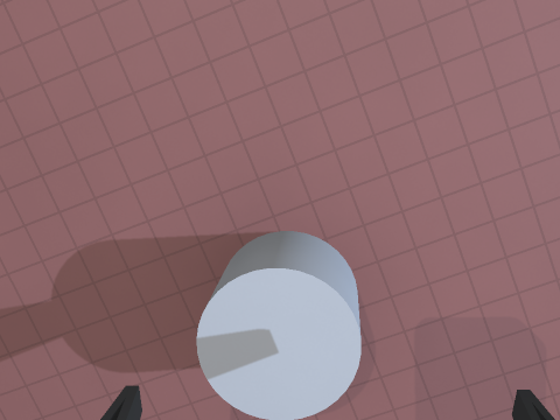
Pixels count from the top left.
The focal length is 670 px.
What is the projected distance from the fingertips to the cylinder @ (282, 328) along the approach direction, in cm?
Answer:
The forward offset of the cylinder @ (282, 328) from the gripper's fingertips along the approach axis is 4.5 centimeters.
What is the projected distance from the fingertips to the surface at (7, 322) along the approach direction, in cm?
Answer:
The forward offset of the surface at (7, 322) from the gripper's fingertips along the approach axis is 8.7 centimeters.
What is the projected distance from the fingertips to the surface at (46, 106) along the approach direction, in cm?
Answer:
The forward offset of the surface at (46, 106) from the gripper's fingertips along the approach axis is 10.7 centimeters.
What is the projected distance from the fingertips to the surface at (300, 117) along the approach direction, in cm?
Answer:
The forward offset of the surface at (300, 117) from the gripper's fingertips along the approach axis is 10.2 centimeters.
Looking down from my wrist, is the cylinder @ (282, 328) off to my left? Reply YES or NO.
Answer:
YES
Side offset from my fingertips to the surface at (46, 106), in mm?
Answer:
For the fingers to line up with the surface at (46, 106), the hand should shift 98 millimeters left.
